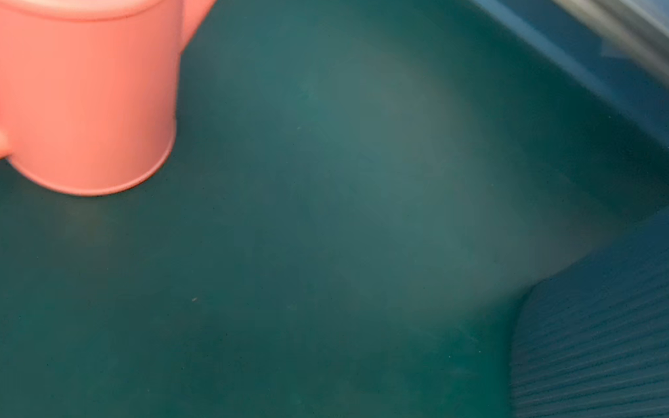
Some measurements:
Operator: Depth reading at point 107,254?
Robot: Seen from the camera, point 107,254 lies at a depth of 22.4cm.
Operator: quick check: point 448,46 or point 524,277 closer to cam?
Robot: Looking at point 448,46 and point 524,277, what sits nearer the lens is point 524,277.
Operator: Under 50cm from the camera, point 207,75? (Y/N)
Robot: Y
Operator: depth of point 211,128
Robot: Point 211,128 sits 28.3cm from the camera.
Operator: Does point 611,193 lie farther from the camera than point 520,399? (Y/N)
Robot: Y
Operator: Determine the distance from point 107,254 to point 520,399.
Robot: Point 107,254 and point 520,399 sit about 25.5cm from each other.
